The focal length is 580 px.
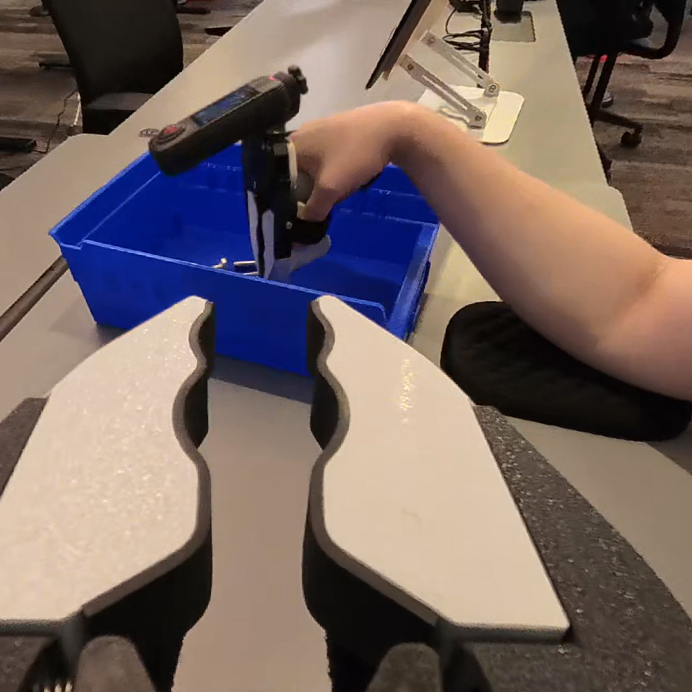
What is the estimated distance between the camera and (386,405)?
3.80 inches

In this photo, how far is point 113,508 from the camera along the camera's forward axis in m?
0.072

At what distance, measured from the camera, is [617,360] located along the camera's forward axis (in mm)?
465

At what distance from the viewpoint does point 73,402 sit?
8.8 cm

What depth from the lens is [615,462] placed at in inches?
17.79

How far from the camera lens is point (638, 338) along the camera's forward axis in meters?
0.451

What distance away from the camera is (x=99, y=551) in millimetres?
67

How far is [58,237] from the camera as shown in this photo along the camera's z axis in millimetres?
448
